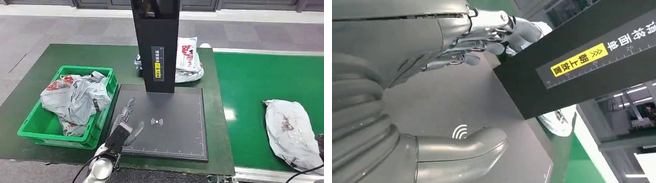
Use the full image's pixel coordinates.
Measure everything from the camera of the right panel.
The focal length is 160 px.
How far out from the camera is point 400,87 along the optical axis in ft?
0.655

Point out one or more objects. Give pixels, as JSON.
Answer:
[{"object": "yellow label", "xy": [580, 60]}]

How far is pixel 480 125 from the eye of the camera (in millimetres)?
279
